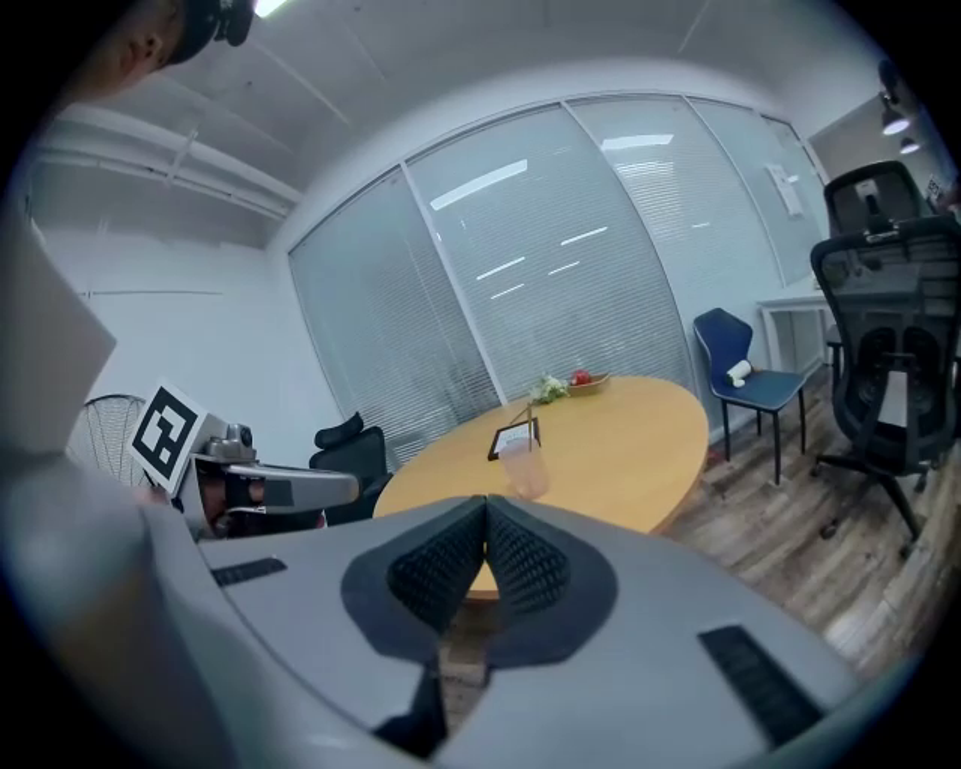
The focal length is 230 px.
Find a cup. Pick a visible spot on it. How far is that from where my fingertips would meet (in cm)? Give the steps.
Where the fingertips would meet: pixel (469, 492), depth ≈ 10.7 cm
Cup: pixel (521, 457), depth ≈ 37.8 cm
Forward = object depth − fingertip depth = 37.8 − 10.7 = 27.1 cm
Right of the fingertips ≈ 7.3 cm
Down from the fingertips ≈ 7.1 cm
Total distance = √(forward² + right² + down²) = √(27.1² + 7.3² + 7.1²) = 29.0 cm
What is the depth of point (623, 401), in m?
0.62
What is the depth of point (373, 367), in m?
1.34
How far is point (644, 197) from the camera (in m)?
0.87
